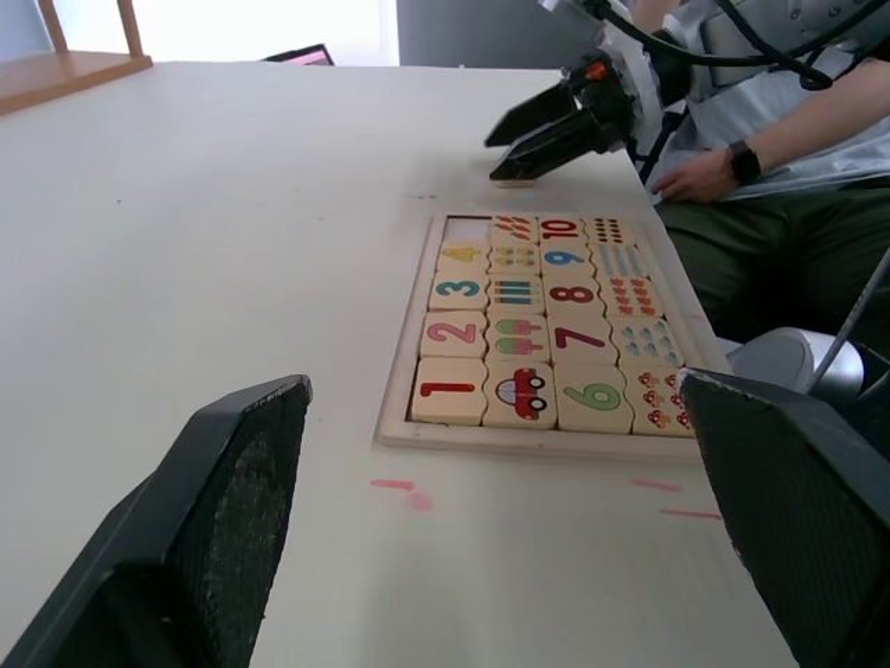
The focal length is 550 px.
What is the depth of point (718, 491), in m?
0.090
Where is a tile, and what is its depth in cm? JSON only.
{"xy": [449, 397], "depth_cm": 21.7}
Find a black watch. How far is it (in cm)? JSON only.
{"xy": [746, 166], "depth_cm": 91.7}
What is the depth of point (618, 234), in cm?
32.8
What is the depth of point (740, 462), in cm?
8.3
